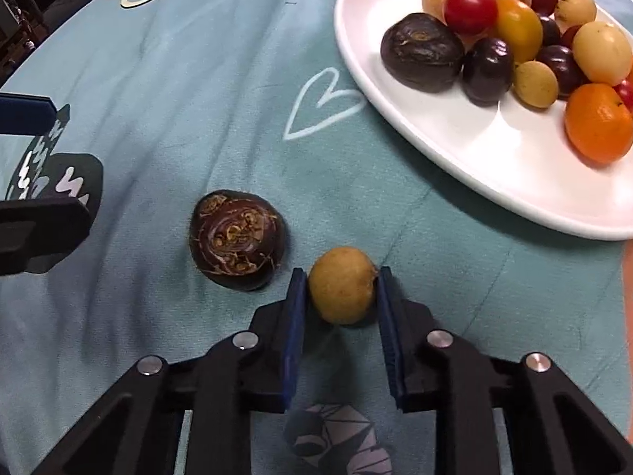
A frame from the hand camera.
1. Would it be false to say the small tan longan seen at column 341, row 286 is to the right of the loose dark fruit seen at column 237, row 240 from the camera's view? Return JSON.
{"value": "no"}
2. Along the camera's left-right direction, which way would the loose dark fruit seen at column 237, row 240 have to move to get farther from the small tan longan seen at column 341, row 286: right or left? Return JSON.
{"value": "left"}
